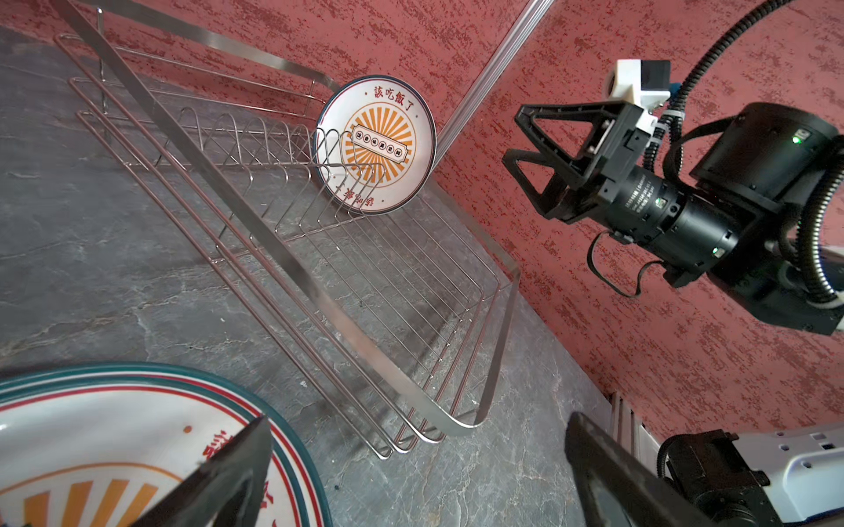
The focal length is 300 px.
<question>The gripper needs to line up with the dish rack at pixel (382,299); what side-to-side move does that take (mm)?</question>
<answer>Something like 42 millimeters to the left.</answer>
<question>how much further does the gripper need to advance to be level with the dish rack at pixel (382,299)
I need it in mm.</question>
<answer>Looks like 255 millimeters.</answer>
